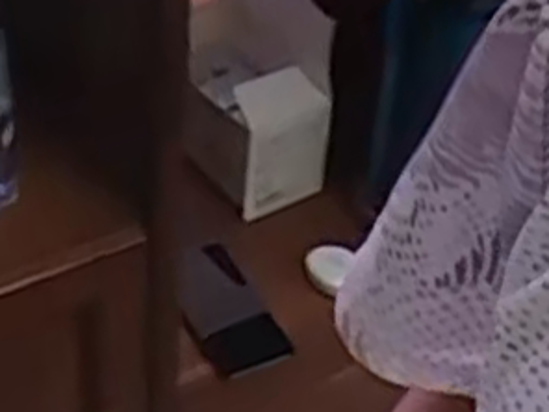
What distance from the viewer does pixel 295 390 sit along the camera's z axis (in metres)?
1.290

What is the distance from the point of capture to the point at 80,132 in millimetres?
1074

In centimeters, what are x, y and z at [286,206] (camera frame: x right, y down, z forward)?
(1.2, 0.1, 134.9)

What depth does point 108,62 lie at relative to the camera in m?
1.028

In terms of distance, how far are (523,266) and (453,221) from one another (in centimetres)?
6.6

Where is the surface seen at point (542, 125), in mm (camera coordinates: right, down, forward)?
(64, -19, 309)

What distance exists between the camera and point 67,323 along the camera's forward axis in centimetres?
100.5

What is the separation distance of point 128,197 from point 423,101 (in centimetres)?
28.1

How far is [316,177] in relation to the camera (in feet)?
4.424

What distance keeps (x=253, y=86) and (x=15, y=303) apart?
0.387 meters

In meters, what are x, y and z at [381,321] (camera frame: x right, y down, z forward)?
(0.035, 0.038, 0.422)

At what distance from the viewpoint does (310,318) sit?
1.225 meters

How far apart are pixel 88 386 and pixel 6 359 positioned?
0.117 m

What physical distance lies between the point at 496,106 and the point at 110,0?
0.656 metres

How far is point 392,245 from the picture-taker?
15.64 inches

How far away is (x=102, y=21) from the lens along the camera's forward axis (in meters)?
0.982

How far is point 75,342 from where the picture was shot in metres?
1.027

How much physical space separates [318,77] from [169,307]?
0.979ft
